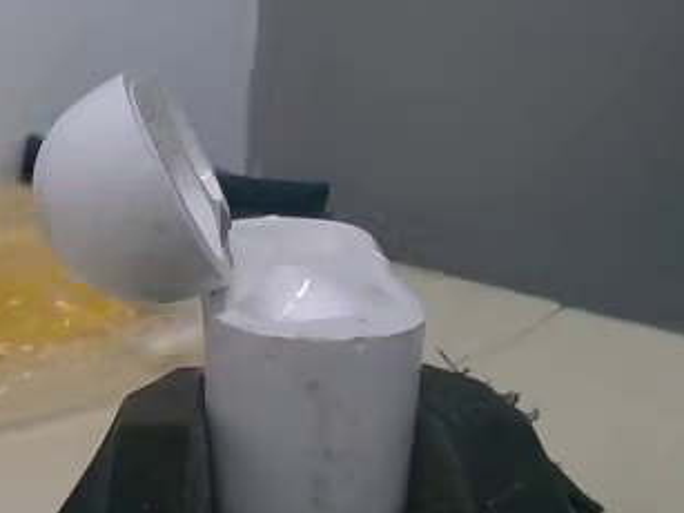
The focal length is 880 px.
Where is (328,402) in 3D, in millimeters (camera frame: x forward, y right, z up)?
(75, -1, -12)

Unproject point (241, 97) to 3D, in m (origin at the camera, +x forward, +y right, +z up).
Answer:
(0.996, -0.115, 0.177)

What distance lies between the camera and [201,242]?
75 millimetres

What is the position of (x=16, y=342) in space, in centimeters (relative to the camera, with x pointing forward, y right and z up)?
(46.5, -18.0, -4.7)

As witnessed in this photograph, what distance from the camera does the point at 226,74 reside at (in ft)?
3.155

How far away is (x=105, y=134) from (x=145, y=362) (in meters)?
0.439

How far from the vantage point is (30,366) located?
456 mm

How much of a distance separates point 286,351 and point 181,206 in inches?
0.59

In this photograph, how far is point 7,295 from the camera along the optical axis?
470mm

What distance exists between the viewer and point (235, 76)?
38.52 inches

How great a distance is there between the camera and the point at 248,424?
7.6 cm

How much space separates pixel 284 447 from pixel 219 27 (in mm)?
906

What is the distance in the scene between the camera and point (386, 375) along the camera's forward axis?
0.077 m

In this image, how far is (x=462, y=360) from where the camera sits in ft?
1.974

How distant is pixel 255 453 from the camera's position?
7.7 centimetres

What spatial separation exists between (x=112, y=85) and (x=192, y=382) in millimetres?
30

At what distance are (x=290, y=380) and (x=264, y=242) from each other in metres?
0.016
